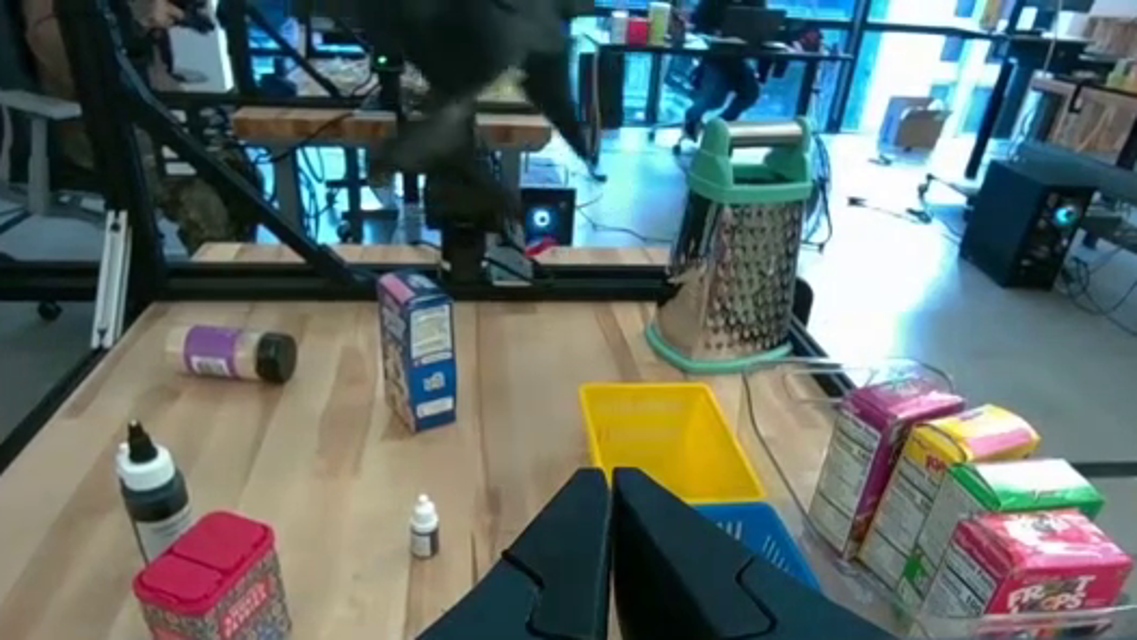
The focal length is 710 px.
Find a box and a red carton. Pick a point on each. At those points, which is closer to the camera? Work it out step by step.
Box: pixel (413, 303), depth ≈ 55.7 cm
Red carton: pixel (210, 593), depth ≈ 35.5 cm
Compare the depths: 35.5 < 55.7
Closer: red carton
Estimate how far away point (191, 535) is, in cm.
38.5
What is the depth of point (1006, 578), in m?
0.340
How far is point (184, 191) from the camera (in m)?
1.589
